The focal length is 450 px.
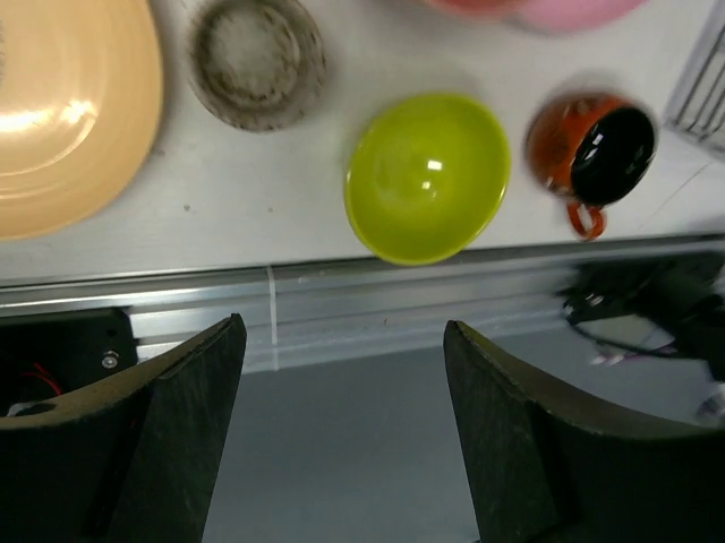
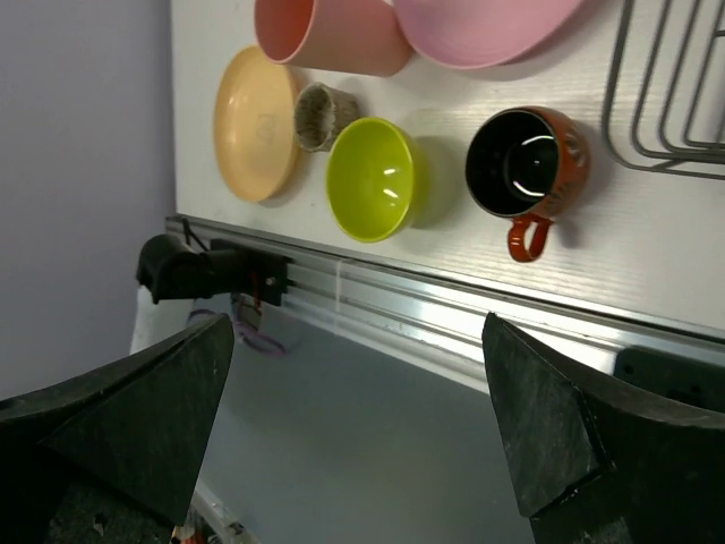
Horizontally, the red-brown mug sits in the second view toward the right.
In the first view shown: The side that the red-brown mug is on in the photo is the right.
